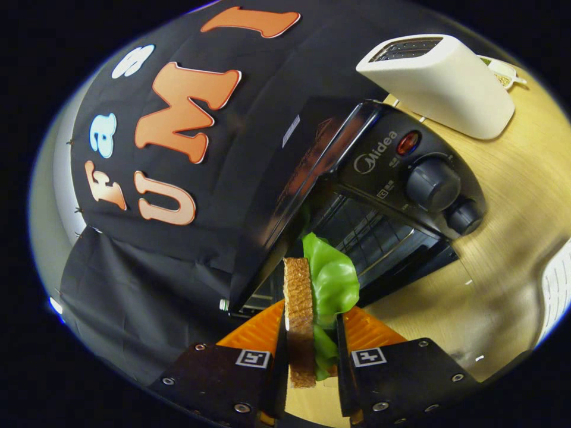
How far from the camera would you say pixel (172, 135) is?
Roughly 47.6 cm.
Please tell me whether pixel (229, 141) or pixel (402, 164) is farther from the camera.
Probably pixel (229, 141).
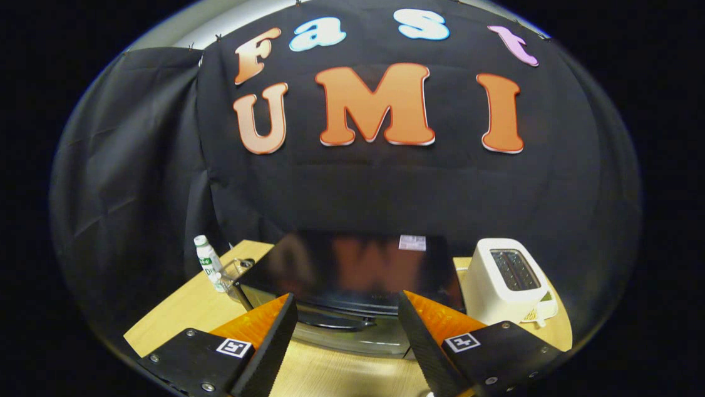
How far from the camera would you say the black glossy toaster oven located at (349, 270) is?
Roughly 26.0 cm.
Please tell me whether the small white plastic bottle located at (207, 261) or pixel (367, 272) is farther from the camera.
Probably the small white plastic bottle located at (207, 261).
